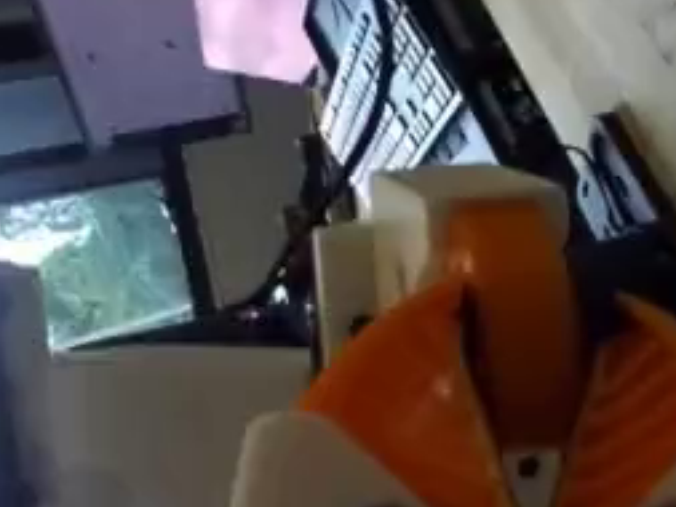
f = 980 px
- The surface at (268, 124) from the surface at (273, 30), distance, in m?
- 0.90 m.
- nearer the camera? the surface at (20, 348) or the surface at (658, 406)
- The surface at (658, 406).
- i need the depth for the surface at (150, 236)
(in m)
- 3.61 m.
- In this picture, how far from the camera is the surface at (57, 14), in m?
- 2.08 m.
- Estimate depth: the surface at (28, 198). (in m)
- 3.53 m.
- distance from camera to the surface at (273, 30), in m?
- 2.09 m.
